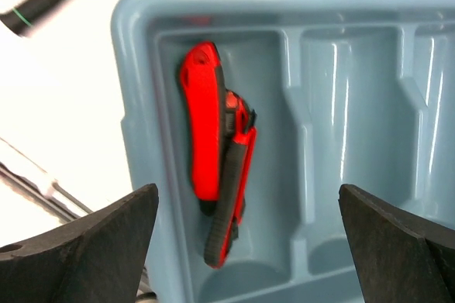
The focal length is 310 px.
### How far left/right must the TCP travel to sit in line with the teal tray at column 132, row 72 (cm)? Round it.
left: 7

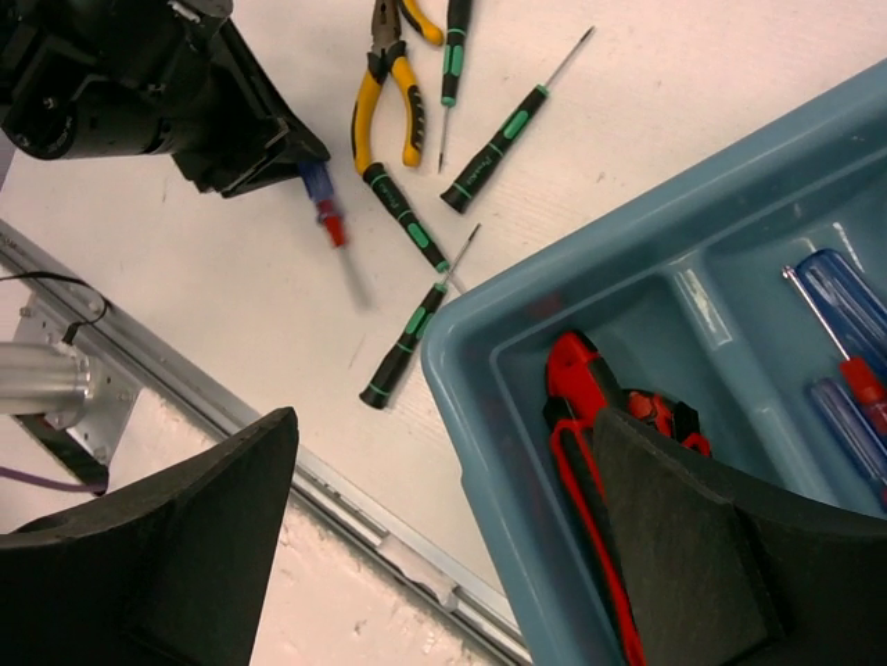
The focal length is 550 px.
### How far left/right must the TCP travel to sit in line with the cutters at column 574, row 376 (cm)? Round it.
right: 7

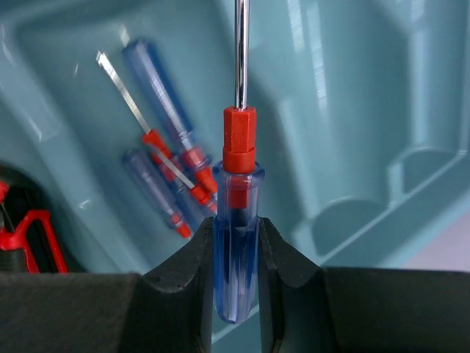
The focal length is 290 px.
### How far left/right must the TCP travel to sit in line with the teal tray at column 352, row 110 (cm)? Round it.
right: 11

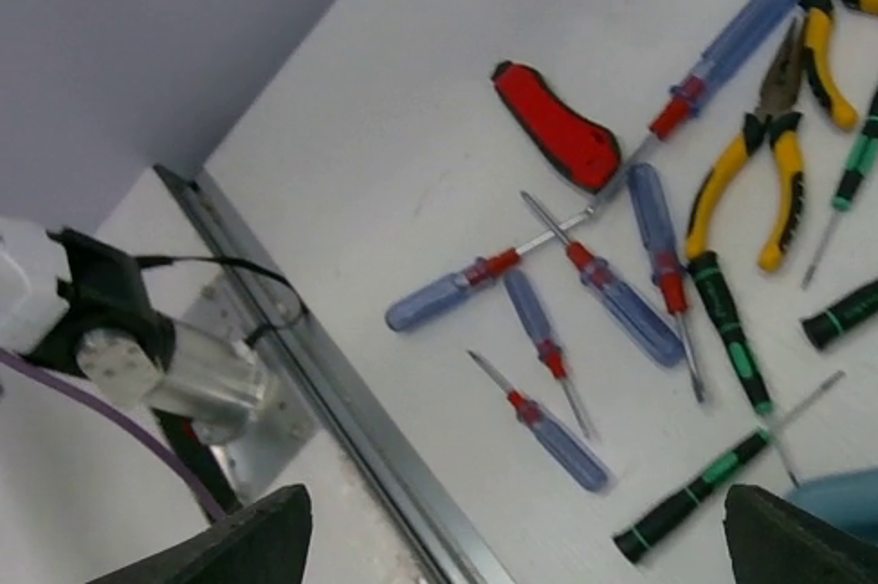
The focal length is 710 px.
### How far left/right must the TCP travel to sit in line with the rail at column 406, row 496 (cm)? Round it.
left: 7

